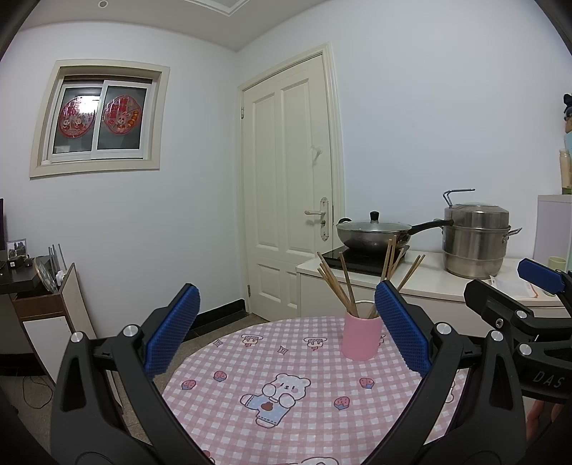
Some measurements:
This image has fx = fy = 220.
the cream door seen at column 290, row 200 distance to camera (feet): 4.7
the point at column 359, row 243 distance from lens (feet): 2.5
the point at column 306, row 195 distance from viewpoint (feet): 4.4
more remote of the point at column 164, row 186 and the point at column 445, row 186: point at column 164, row 186
